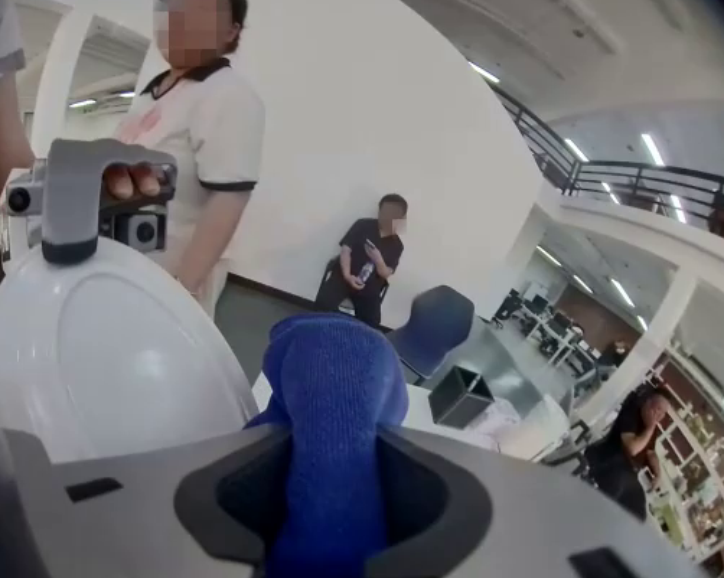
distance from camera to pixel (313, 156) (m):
1.49
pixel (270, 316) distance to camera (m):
1.78
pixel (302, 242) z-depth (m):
1.74
